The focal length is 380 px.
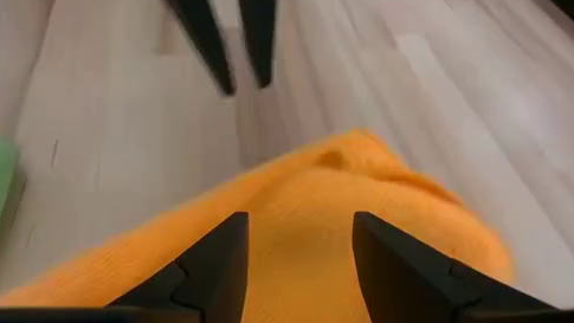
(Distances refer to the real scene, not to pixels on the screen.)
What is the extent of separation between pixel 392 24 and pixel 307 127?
4.99 inches

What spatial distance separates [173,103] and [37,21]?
123 mm

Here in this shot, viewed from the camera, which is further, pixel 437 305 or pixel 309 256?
pixel 309 256

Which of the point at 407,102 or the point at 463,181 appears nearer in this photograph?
the point at 463,181

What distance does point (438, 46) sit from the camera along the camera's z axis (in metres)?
0.271

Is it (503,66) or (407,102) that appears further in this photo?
(503,66)

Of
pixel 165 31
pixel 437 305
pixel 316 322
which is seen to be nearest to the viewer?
pixel 437 305

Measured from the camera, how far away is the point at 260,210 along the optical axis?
155 mm

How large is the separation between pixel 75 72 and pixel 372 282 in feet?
0.688

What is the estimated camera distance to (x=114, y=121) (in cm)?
20.1

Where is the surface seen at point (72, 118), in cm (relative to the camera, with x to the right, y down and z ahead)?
(-11.4, -2.3, 19.9)

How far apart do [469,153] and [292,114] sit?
3.89 inches

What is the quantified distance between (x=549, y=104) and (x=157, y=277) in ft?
0.869

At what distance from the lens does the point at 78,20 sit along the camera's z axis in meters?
0.251

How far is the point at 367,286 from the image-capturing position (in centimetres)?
9.5

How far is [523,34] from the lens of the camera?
0.291 meters

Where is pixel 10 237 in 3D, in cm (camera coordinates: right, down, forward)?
(-11.7, 3.2, 15.6)

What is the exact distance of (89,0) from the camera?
0.266 metres

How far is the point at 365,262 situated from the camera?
0.317 feet

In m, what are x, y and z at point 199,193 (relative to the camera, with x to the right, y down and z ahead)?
(-0.041, 0.015, 0.179)

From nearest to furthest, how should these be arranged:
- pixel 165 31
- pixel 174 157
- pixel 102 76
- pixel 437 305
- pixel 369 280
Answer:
pixel 437 305 < pixel 369 280 < pixel 174 157 < pixel 102 76 < pixel 165 31

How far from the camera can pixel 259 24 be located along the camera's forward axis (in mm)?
119

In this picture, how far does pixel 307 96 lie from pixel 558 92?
166mm
